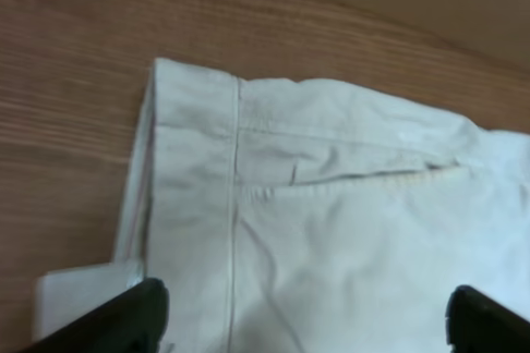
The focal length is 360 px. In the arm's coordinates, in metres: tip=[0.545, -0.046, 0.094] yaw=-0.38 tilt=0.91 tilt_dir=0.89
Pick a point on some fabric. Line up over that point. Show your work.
Fabric: pixel (345, 202)
Where the gripper would land: (237, 309)
Error right in the image ≈ 0.062 m
Error up in the image ≈ 0.066 m
Image right, in the arm's axes = (cos(yaw), sin(yaw)) = (cos(-0.38), sin(-0.38)) = (0.929, -0.371)
Image up, in the arm's axes = (-sin(yaw), cos(yaw)) = (0.371, 0.929)
Move = error right * image right + error up * image up = 0.062 * (0.929, -0.371) + 0.066 * (0.371, 0.929) = (0.082, 0.038) m
Goal = tip + move = (0.545, -0.046) + (0.082, 0.038) = (0.627, -0.008) m
Length of the move = sqrt(0.082^2 + 0.038^2) = 0.090 m
Lined up to begin with (within 0.02 m)? 0.090 >= 0.02, so no
